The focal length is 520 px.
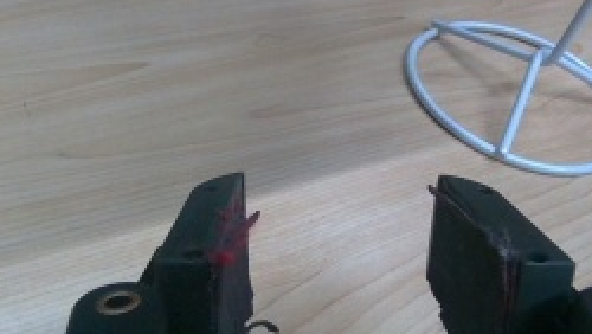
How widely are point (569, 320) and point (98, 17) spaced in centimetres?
28.8

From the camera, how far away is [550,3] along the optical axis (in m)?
0.410

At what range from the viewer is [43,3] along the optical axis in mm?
294

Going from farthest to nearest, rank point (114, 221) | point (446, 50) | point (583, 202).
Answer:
1. point (446, 50)
2. point (583, 202)
3. point (114, 221)

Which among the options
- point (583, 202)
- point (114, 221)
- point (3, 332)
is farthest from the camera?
point (583, 202)

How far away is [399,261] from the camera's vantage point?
0.214 metres

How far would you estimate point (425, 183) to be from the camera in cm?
24.9

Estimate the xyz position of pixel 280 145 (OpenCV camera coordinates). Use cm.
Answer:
(-0.7, -1.0, 24.9)

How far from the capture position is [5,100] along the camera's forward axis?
0.238 metres

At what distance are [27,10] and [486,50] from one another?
0.279m

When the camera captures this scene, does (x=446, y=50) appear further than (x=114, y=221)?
Yes

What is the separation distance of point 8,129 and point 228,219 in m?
0.182

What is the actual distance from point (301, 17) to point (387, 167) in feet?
0.426

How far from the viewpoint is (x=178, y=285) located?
7.3 cm

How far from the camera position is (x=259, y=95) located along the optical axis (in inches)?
10.68

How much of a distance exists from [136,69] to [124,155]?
6.1 cm

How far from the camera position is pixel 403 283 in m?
0.207

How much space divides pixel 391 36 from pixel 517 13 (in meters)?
0.121

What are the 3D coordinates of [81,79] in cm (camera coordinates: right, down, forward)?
(-10.6, -4.3, 25.7)

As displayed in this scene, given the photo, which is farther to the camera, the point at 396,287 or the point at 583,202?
the point at 583,202

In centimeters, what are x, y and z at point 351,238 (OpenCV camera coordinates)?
(2.4, 3.0, 21.8)

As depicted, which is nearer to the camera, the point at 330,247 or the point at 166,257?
the point at 166,257

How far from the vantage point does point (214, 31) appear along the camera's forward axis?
304mm
